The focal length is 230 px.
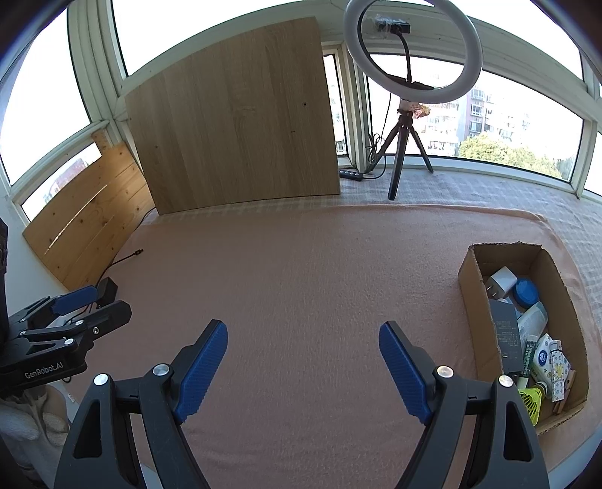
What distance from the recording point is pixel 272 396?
24.1cm

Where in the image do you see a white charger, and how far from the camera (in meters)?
[500,280], 0.239 meters

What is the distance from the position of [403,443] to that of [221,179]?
0.610m

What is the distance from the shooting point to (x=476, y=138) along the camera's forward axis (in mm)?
449

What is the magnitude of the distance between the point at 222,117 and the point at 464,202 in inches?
22.40

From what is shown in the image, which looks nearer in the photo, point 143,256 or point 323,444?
point 323,444

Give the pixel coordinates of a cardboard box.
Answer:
(470, 297)

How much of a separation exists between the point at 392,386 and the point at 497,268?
24.3 cm

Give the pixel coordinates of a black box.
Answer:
(508, 335)

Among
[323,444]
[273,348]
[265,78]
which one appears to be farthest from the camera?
[265,78]

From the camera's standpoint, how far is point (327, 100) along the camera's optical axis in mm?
374

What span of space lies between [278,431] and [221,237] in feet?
1.257

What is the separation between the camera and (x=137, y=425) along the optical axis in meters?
0.216

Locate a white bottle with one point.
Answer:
(532,320)

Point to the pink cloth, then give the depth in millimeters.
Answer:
(301, 271), 365 millimeters

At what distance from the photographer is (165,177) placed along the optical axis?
0.541 meters

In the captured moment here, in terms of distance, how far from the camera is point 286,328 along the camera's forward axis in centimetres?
30.2

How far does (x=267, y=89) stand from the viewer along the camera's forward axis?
37.6cm

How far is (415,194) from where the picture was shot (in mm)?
456

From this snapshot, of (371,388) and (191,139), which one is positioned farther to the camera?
(191,139)

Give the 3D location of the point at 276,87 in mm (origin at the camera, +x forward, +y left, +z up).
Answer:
(371, 51, 352)

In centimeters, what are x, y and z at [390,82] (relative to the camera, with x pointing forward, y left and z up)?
(32.8, -17.2, 34.6)

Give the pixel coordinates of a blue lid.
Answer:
[527,292]
